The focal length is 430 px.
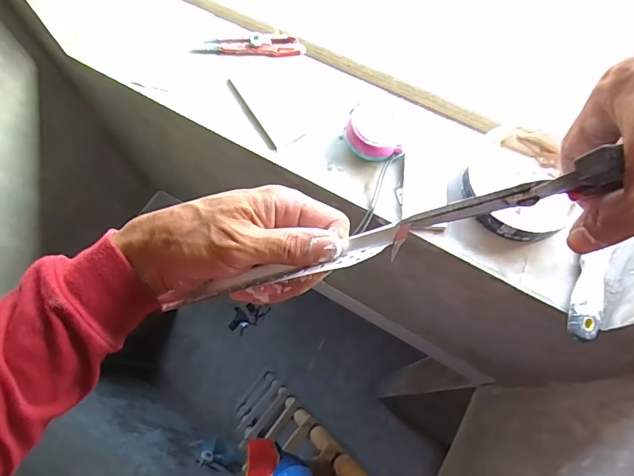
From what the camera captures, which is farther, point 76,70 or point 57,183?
point 57,183

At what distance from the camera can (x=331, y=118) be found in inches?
24.53

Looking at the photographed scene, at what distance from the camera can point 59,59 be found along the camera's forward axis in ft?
2.477

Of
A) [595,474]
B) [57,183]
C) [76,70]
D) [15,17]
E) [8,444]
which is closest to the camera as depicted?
[8,444]

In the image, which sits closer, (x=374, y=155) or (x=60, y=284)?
(x=60, y=284)

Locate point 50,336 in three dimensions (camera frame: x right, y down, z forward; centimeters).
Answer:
(-15.2, 5.6, 24.4)

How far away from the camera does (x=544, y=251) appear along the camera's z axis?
53.8cm

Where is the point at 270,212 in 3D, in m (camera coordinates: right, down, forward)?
(-0.028, -0.016, 0.258)

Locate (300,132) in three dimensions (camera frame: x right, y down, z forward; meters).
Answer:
(-0.023, -0.152, 0.616)

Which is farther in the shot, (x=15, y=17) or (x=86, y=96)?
(x=86, y=96)

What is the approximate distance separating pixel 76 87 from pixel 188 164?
25.4 cm

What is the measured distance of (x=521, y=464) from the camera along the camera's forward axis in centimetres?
71.2

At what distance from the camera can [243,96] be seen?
63.8cm

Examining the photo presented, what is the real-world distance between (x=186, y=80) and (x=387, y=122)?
31.7 centimetres

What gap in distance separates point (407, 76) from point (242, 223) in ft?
2.520

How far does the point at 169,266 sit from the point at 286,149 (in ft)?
1.250

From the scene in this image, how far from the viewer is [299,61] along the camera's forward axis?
0.666 meters

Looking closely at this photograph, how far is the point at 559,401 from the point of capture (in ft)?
2.265

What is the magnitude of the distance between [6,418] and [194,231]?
146 millimetres

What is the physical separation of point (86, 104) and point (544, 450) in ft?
3.331

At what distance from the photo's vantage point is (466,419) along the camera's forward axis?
3.629 ft

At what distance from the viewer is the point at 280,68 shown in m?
0.661

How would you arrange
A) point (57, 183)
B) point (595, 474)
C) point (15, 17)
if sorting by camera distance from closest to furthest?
point (595, 474)
point (15, 17)
point (57, 183)
